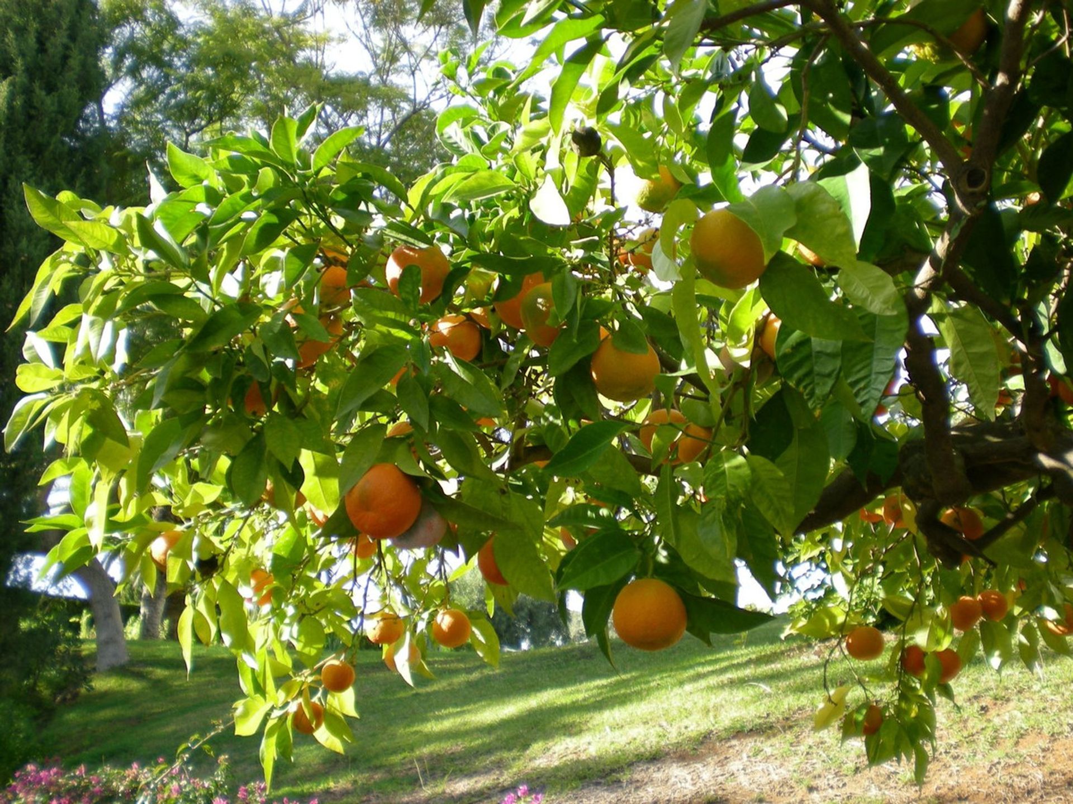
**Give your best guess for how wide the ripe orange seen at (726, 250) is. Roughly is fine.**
around 0.07 m

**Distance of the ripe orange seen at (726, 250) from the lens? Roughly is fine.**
around 1.05 m

